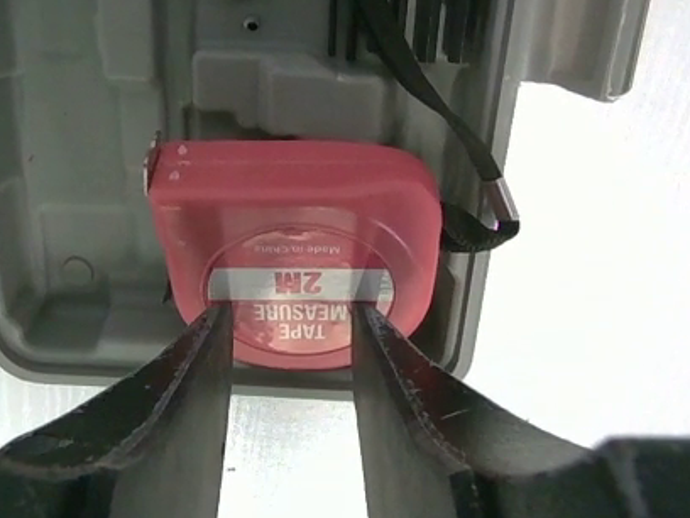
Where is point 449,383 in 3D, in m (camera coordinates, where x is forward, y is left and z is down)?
(0.097, -0.015, 0.018)

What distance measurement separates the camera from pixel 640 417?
0.670 ft

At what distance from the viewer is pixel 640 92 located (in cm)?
16.3

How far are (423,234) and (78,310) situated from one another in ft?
0.32

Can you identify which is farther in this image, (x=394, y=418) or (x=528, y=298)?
(x=528, y=298)

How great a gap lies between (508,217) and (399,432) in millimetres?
85

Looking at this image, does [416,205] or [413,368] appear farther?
[416,205]

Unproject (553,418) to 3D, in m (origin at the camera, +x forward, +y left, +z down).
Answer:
(0.203, -0.062, 0.048)

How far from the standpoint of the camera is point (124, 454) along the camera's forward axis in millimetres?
67

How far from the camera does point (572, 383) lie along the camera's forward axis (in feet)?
0.65

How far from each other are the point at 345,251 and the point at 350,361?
0.090 feet

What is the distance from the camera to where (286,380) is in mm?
167

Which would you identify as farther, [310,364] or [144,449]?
[310,364]

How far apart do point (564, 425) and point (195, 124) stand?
0.14 meters

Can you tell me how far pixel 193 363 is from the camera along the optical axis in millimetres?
103

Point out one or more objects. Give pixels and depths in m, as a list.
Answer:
- tape measure (296, 215): 0.138 m

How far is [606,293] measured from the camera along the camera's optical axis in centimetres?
18.6

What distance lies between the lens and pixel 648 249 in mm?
181
